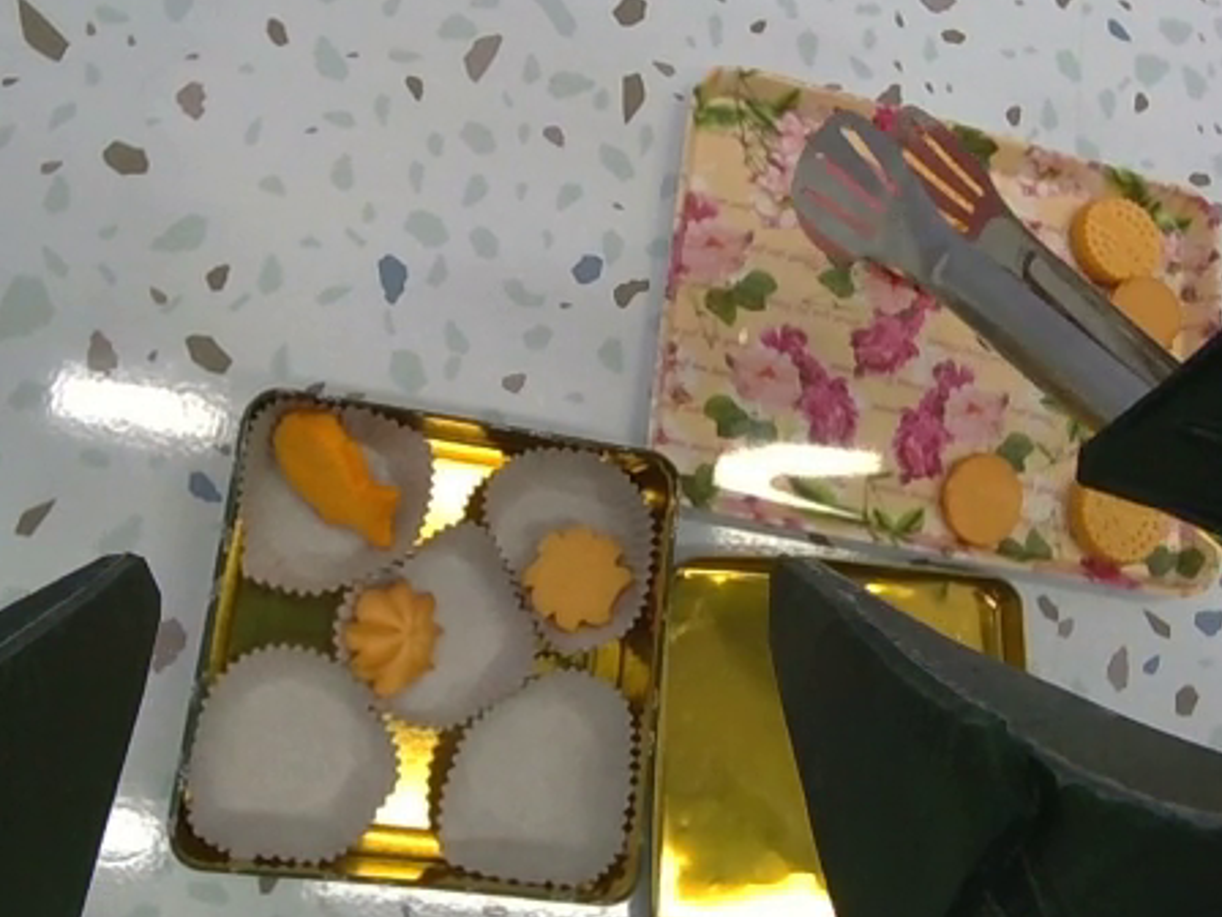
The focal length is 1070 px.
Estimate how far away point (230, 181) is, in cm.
45.6
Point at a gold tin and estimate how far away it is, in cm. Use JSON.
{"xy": [746, 912], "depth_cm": 44.3}
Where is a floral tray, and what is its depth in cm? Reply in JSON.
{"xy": [816, 405], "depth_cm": 49.1}
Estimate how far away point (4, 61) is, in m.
0.445
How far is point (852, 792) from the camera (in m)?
0.115
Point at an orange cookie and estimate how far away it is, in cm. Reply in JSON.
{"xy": [980, 489], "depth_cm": 49.4}
